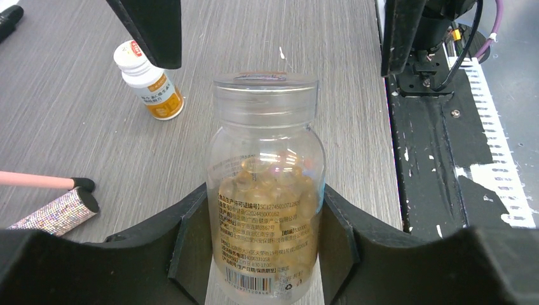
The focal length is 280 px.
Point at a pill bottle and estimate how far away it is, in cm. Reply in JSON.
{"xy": [264, 155], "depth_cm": 9.5}
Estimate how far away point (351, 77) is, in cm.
39.9
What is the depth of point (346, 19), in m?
0.46
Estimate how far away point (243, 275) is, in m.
0.11
